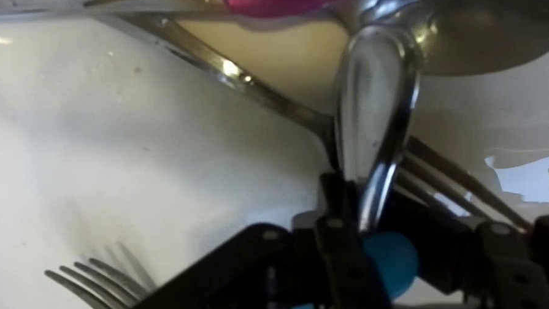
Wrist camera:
**Taking depth into account, what's the distance between point column 115, row 76 and the blue utensil near column 394, row 262?
[A] 4.4 in
[B] 6.5 in
[C] 3.0 in**
A

**Taking depth into account, what's the distance between the large spoon near column 476, row 8 and point column 476, row 232?
[A] 4.2 in
[B] 2.7 in**
B

**Taking depth into account, what's the distance between point column 425, row 117 and point column 221, row 159?
[A] 12.7 in
[B] 6.1 in
[C] 3.0 in
[D] 26.3 in**
C

**Taking depth into account, what's the distance between point column 200, row 0 and point column 9, row 19?
[A] 4.7 in
[B] 1.5 in
[C] 2.7 in
[D] 8.5 in**
C

**Do you think point column 221, row 159 or point column 200, row 0 is closer to the camera?
[A] point column 221, row 159
[B] point column 200, row 0**
B

**Depth estimate for point column 476, row 232, please.
[A] 4.8 in
[B] 32.0 in
[C] 17.0 in
[D] 9.0 in**
A

**the depth at the large spoon near column 476, row 8?
[A] 5.5 in
[B] 10.7 in**
A

